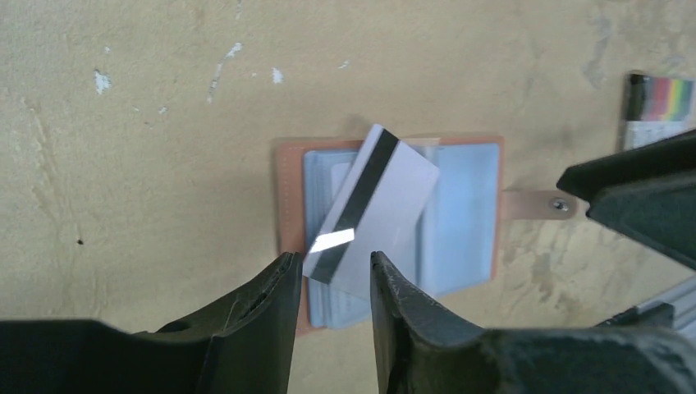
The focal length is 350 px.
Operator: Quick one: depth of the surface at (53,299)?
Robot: About 0.140m from the camera.
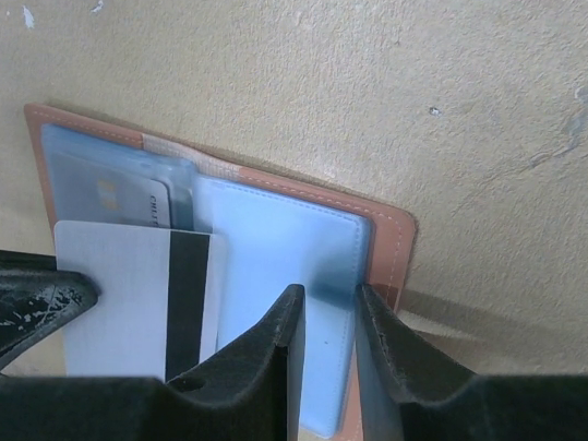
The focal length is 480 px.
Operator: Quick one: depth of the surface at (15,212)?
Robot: About 0.238m from the camera.
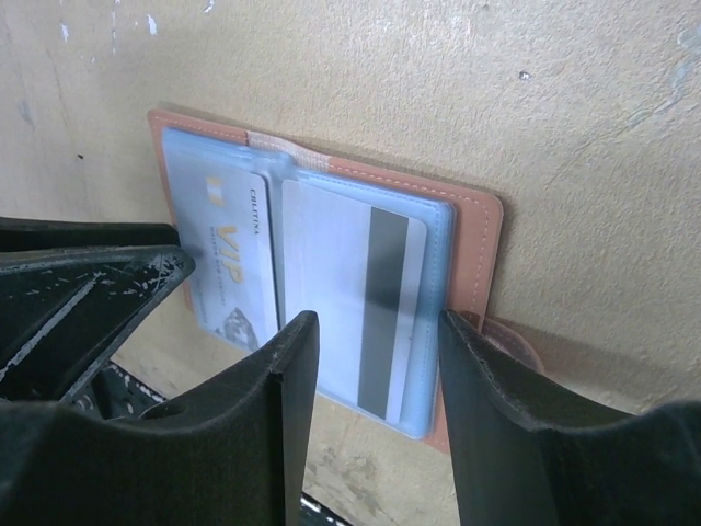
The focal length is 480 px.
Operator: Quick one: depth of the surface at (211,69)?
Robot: About 0.182m from the camera.
